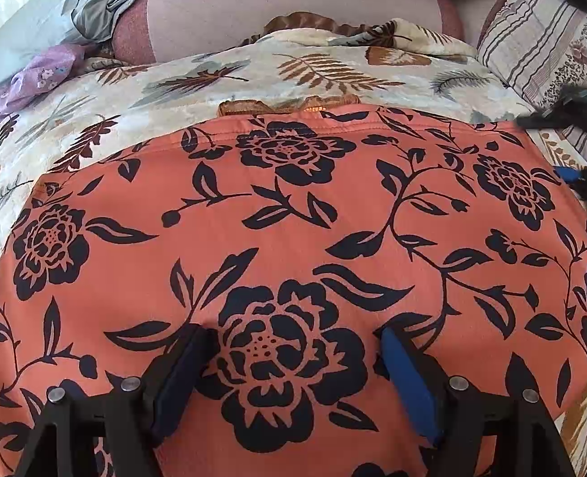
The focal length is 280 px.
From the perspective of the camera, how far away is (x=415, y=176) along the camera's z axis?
6.26 inches

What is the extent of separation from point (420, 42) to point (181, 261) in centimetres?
56.0

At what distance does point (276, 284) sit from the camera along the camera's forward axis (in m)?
0.117

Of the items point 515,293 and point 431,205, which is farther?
point 431,205

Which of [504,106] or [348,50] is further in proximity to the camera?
[348,50]

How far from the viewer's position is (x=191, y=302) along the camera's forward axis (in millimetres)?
111

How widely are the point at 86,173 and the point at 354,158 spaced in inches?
8.02

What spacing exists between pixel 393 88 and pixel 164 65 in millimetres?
371

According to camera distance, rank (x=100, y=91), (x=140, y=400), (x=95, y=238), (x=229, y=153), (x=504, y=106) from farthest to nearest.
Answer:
(x=100, y=91) > (x=504, y=106) > (x=229, y=153) > (x=95, y=238) > (x=140, y=400)

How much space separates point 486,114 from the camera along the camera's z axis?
0.267 metres

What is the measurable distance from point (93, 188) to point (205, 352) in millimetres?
149

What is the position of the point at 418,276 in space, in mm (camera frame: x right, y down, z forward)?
(58, 17, 118)

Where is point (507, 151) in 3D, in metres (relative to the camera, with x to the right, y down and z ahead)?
(0.196, -0.084, 0.189)

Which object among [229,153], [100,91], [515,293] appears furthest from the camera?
[100,91]

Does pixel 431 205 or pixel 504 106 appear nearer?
pixel 431 205

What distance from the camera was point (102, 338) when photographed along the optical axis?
3.81 inches

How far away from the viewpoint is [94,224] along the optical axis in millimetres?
135

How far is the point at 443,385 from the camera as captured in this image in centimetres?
6.8

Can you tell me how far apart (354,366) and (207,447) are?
0.064 metres

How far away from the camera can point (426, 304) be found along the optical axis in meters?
0.109

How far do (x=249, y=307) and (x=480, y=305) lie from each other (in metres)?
0.106

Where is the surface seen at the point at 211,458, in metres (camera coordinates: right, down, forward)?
(-0.030, 0.079, 0.072)

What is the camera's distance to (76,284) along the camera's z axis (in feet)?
0.365
